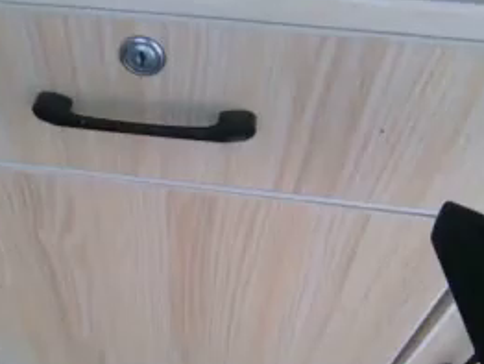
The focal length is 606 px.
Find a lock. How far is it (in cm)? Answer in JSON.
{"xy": [143, 54], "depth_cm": 31.8}
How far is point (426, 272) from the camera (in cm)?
43.7
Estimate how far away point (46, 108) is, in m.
0.347
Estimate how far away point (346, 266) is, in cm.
44.8
